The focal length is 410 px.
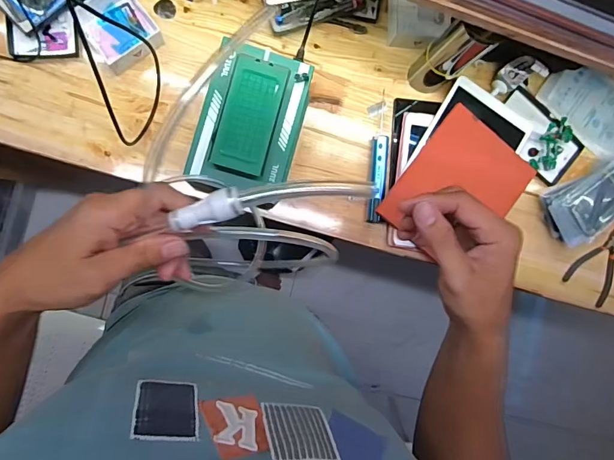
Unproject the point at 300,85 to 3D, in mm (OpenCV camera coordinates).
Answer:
(-10, -222, 635)

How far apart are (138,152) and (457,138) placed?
1.815 ft

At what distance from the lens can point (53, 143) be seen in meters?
0.659

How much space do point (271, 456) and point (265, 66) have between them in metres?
0.510

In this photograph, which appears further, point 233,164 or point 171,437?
point 233,164

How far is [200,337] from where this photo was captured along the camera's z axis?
0.339 meters

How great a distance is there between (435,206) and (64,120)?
631 mm

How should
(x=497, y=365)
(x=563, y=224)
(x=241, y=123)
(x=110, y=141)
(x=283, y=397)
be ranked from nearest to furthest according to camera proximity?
(x=283, y=397) → (x=497, y=365) → (x=241, y=123) → (x=110, y=141) → (x=563, y=224)

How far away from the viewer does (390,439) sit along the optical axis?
302mm

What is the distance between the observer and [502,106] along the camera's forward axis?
2.493ft

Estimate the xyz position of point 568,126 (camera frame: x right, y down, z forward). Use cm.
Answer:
(47.6, -18.9, 76.8)

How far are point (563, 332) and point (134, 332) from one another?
2175mm

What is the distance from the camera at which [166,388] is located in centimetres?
26.5

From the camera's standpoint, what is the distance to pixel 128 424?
231 millimetres

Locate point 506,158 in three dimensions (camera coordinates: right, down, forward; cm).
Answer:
(35.1, -12.6, 74.1)

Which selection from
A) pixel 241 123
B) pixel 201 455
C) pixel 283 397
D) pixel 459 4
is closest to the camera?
pixel 201 455

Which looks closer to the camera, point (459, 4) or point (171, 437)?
point (171, 437)

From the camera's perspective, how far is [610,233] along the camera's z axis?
2.613 feet

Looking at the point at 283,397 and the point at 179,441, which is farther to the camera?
the point at 283,397

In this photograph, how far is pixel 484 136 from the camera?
737 mm

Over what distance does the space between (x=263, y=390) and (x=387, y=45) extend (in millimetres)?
665

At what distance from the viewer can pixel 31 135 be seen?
655mm

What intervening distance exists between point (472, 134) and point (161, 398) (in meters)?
0.671
